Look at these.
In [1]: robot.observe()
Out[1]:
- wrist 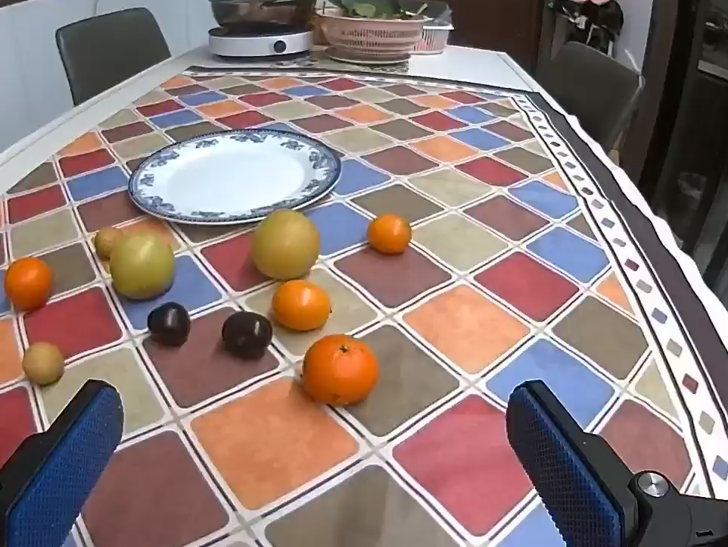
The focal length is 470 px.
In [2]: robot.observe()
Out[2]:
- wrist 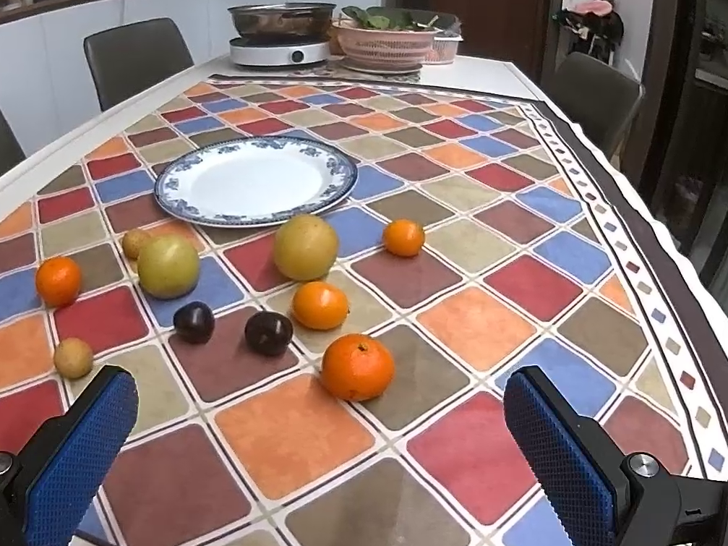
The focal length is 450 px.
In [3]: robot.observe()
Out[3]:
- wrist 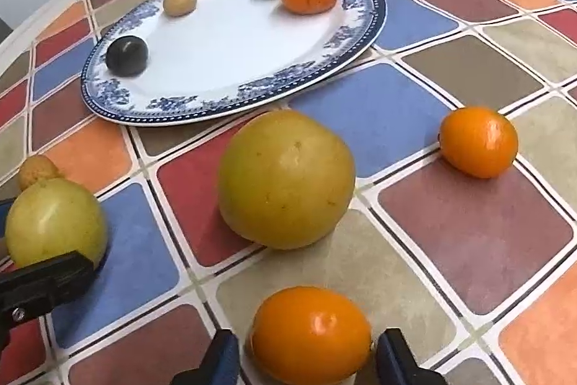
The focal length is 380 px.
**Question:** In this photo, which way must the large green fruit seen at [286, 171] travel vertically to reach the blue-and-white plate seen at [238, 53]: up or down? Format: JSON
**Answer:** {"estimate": "up"}

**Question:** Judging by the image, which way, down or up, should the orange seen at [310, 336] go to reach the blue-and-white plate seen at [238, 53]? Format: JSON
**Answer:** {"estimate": "up"}

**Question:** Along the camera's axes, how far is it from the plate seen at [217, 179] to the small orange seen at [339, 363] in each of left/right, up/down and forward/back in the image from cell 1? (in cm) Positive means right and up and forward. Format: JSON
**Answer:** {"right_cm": 11.4, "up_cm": -13.0, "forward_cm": -23.7}

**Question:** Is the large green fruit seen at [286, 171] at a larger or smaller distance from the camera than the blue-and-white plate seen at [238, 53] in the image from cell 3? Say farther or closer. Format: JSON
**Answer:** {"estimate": "closer"}

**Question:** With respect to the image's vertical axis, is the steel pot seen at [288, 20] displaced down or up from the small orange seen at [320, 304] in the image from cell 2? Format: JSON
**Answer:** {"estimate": "up"}

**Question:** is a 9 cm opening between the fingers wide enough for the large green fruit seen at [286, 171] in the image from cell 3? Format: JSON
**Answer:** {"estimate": true}

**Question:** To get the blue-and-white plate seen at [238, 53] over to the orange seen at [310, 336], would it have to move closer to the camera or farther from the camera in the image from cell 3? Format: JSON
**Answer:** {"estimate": "closer"}

